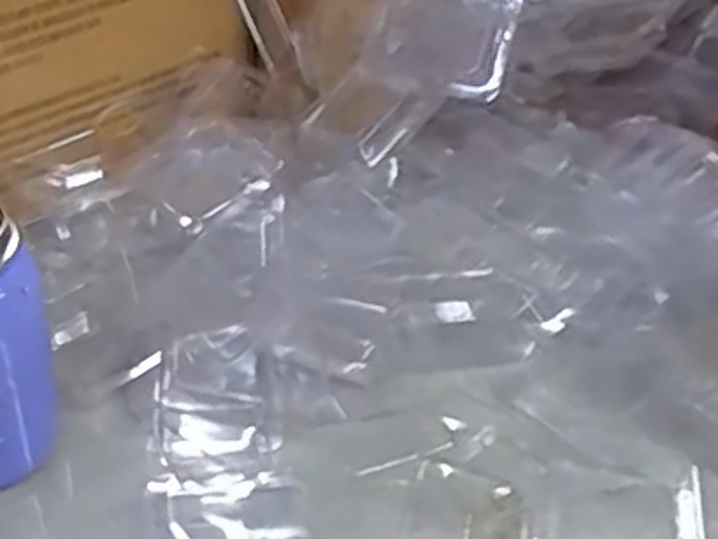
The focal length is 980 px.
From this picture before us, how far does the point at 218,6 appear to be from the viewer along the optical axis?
0.679 m

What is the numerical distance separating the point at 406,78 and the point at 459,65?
3.6 centimetres

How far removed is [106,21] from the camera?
0.625 m

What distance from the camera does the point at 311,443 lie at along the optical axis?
0.529 m

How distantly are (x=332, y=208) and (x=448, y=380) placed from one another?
12.5 cm

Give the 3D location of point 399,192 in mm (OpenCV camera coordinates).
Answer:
(25, -53, 667)

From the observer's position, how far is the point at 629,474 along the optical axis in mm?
542

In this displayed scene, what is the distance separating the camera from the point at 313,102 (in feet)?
2.197

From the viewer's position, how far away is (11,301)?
0.427 metres

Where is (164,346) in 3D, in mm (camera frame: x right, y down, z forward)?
(-110, 43, 549)

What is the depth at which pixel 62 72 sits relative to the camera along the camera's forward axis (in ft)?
2.037

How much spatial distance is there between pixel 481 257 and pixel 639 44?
0.178 meters

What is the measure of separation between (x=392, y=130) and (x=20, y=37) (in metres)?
0.250

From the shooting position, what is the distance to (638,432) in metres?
0.565

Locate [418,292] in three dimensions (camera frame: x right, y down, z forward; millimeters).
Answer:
(32, 12, 600)

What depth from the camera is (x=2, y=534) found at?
46.7cm
